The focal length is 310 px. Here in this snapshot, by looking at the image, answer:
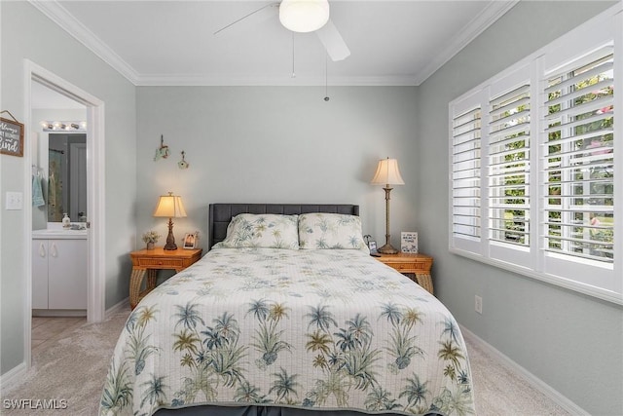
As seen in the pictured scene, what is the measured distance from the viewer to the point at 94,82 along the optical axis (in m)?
2.98

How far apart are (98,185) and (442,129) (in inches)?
139

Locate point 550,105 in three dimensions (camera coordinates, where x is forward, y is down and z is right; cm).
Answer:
(189, -62, 146)

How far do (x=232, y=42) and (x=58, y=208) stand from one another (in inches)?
120

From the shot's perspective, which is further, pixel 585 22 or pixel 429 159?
pixel 429 159

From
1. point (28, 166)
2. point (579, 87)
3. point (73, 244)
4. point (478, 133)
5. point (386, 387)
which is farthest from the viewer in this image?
point (73, 244)

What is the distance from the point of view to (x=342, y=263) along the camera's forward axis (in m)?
2.43

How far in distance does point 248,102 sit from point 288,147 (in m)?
0.72

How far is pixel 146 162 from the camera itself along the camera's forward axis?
3.75m

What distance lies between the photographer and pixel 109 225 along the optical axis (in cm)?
325

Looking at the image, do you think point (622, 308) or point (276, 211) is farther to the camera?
point (276, 211)

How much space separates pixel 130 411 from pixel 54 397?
83 centimetres

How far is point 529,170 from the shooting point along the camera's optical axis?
2.06 meters

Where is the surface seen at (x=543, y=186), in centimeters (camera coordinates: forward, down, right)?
(195, -13, 146)

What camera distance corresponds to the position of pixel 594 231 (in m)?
1.67

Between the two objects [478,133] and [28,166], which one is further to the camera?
[478,133]

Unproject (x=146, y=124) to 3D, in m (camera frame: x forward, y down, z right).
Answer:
(3.74, -1.01, -2.00)

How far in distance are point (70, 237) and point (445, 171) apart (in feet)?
12.9

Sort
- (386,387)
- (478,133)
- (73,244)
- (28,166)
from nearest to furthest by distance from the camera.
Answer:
1. (386,387)
2. (28,166)
3. (478,133)
4. (73,244)

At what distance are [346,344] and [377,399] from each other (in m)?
0.30

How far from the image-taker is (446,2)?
2332 millimetres

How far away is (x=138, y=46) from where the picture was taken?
9.86ft

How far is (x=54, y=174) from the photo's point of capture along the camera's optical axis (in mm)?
3887
